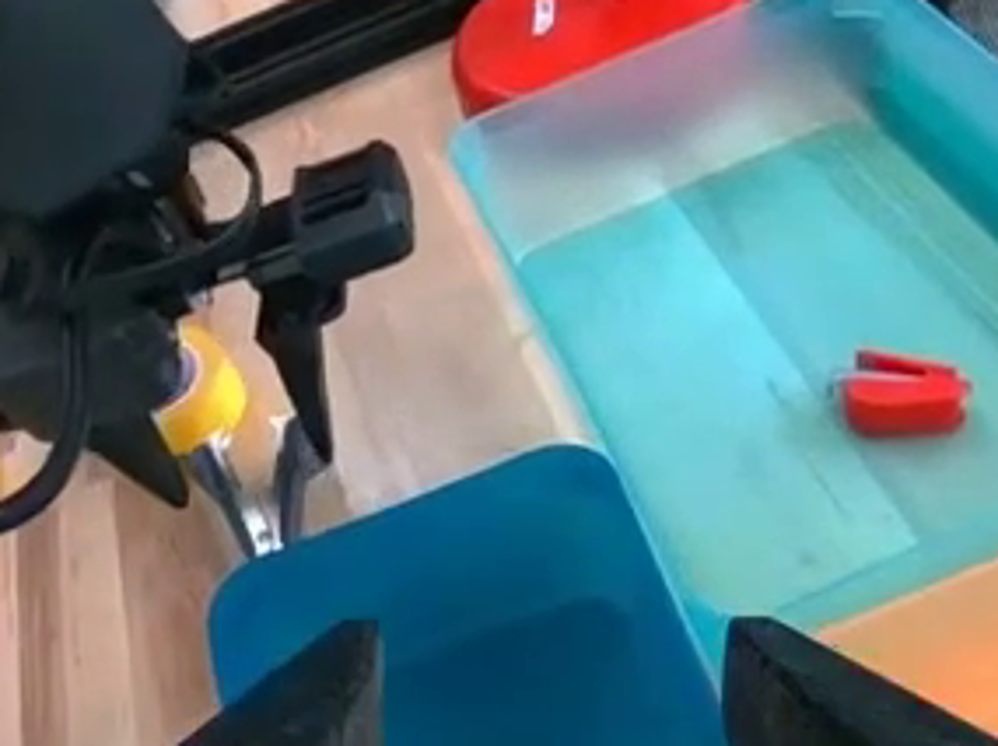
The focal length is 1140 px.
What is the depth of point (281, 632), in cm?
35.4
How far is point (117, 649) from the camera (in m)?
0.423
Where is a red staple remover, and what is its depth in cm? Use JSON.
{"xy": [905, 394], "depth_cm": 37.7}
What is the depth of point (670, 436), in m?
0.414
